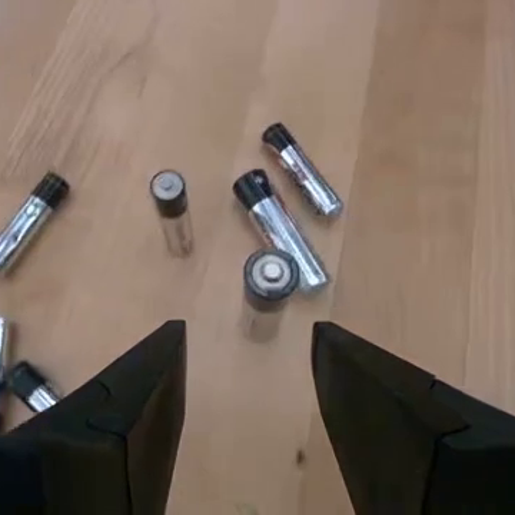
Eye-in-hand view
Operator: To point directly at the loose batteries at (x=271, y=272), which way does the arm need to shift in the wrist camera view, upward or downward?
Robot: up
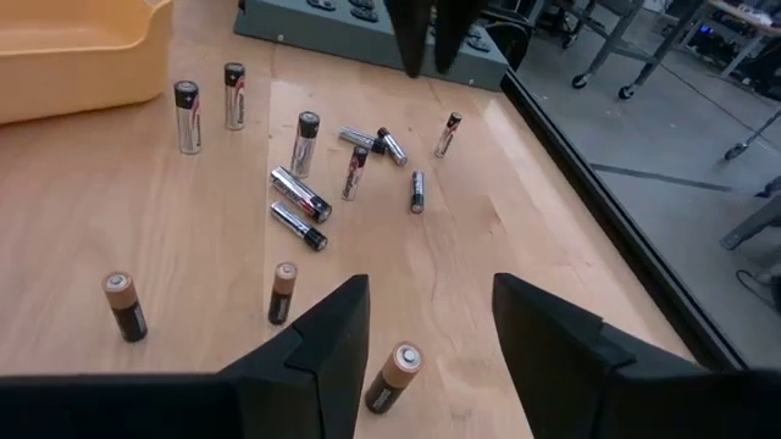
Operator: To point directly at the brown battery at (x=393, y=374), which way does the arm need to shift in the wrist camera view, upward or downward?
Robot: down
